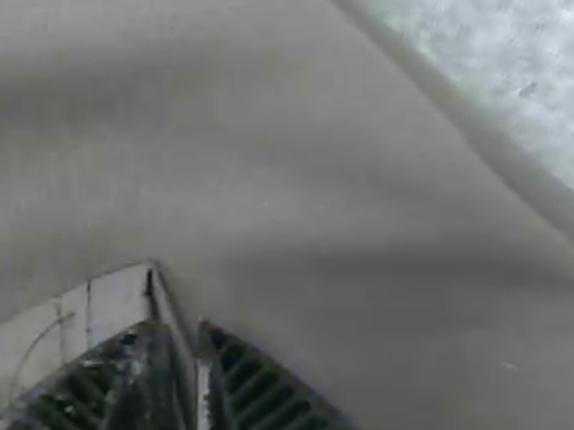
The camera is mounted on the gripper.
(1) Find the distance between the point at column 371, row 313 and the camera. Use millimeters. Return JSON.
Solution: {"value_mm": 144}
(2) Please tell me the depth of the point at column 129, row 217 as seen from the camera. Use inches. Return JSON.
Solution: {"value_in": 5.3}
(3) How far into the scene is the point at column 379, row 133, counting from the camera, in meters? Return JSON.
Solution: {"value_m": 0.133}
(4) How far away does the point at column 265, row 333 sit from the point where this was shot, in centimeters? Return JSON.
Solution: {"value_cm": 14.3}
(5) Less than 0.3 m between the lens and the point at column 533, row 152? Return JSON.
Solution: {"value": true}
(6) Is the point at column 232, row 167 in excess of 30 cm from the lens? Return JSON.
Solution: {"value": false}
